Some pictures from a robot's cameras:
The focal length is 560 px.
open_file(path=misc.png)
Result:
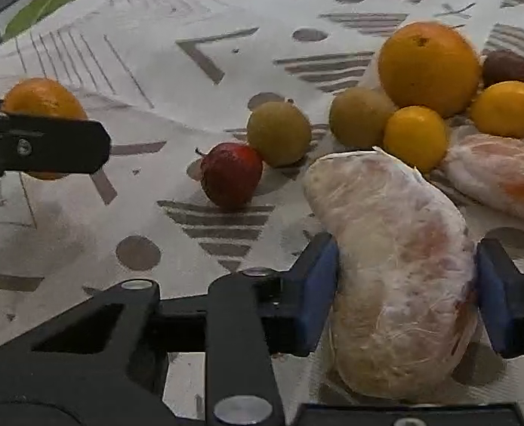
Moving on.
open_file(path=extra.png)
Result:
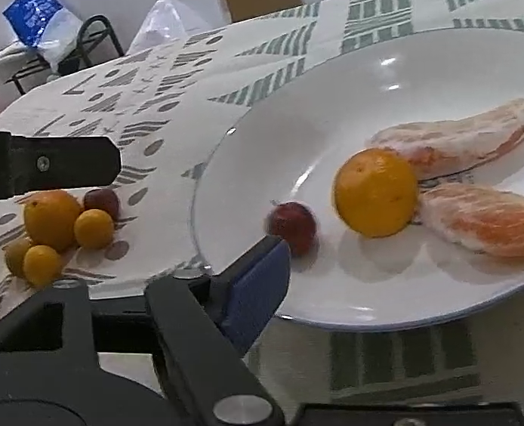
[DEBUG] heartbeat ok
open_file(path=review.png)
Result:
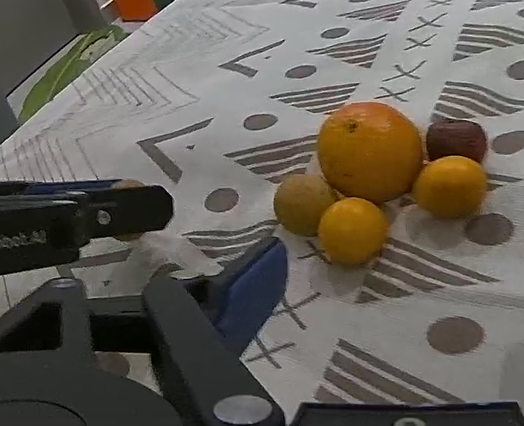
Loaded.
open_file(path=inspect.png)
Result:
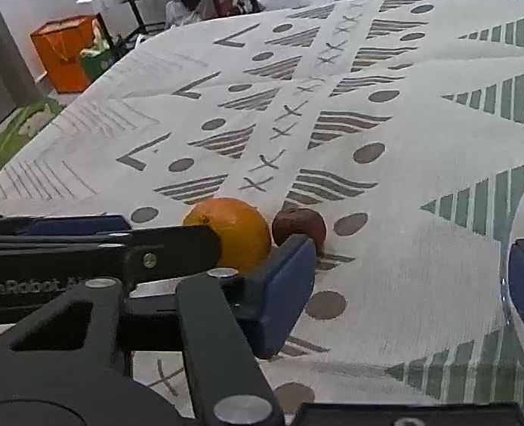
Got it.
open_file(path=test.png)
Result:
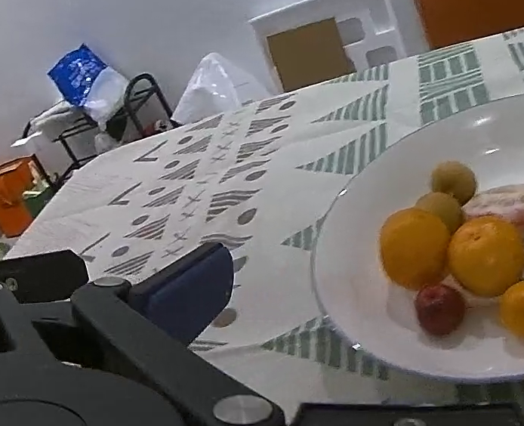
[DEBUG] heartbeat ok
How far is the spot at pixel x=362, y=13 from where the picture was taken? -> about 168.8 cm
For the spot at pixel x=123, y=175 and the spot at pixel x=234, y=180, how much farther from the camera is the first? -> about 15.4 cm
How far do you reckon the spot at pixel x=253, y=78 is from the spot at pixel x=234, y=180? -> about 146.1 cm
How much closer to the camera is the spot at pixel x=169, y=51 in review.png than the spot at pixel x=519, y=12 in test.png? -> 24.1 cm
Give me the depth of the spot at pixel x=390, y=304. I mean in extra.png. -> about 21.1 cm
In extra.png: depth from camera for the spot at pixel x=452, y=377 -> about 19.3 cm
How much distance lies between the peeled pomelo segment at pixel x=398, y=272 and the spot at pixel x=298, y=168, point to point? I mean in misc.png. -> about 10.6 cm
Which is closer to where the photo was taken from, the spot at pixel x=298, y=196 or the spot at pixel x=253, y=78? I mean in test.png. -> the spot at pixel x=298, y=196
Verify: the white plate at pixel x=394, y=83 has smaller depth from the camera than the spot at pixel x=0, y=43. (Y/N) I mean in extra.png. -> Y
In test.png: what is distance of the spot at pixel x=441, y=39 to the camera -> about 65.7 cm
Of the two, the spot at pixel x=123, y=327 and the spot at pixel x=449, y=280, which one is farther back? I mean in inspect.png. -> the spot at pixel x=449, y=280
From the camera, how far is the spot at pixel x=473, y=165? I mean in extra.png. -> about 25.1 cm
